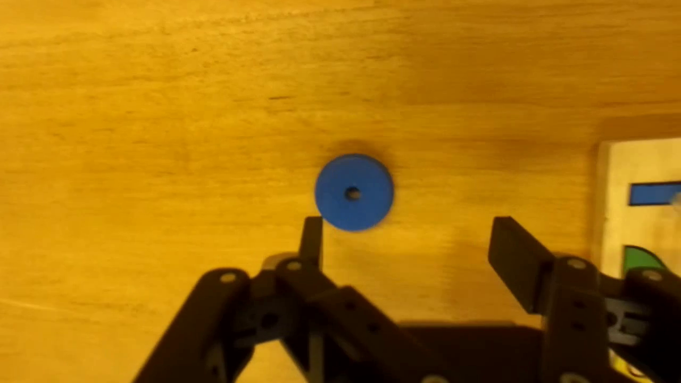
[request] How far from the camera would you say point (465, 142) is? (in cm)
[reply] 18.3 centimetres
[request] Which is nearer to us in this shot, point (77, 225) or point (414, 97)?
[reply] point (414, 97)
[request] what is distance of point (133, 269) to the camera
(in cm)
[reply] 22.6 centimetres
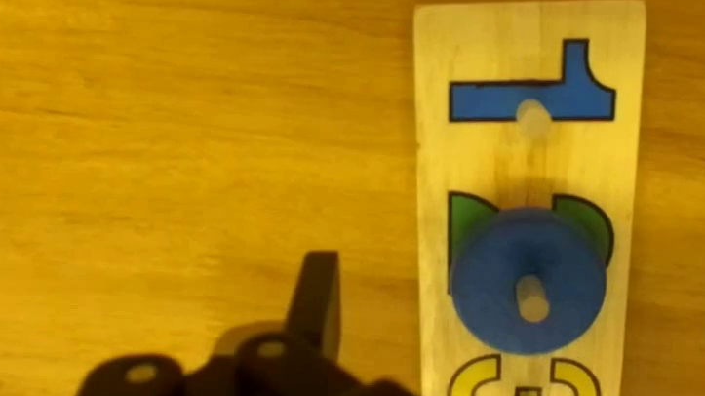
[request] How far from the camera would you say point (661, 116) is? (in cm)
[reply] 17.5 centimetres
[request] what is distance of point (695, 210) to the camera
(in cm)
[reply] 18.0 centimetres
